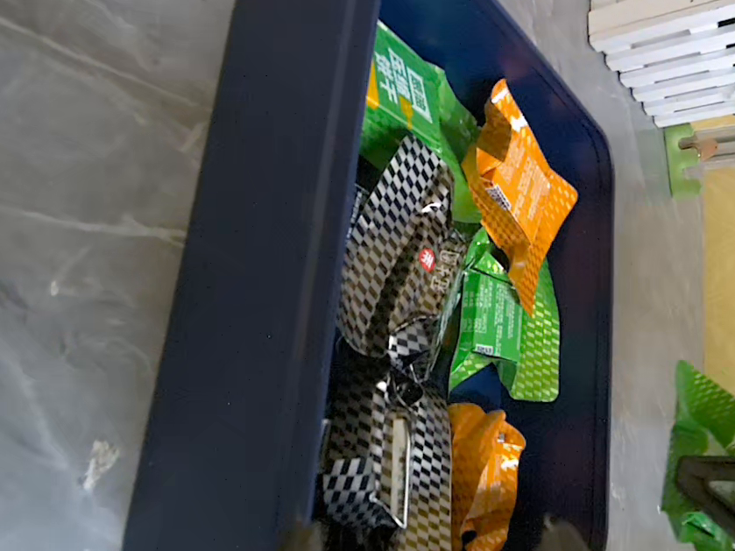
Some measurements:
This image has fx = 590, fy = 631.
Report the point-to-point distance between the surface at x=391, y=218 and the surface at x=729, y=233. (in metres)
0.748 meters.
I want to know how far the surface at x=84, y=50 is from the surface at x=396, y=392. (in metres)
0.126 meters.
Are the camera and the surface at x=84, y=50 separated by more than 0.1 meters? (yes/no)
Yes.
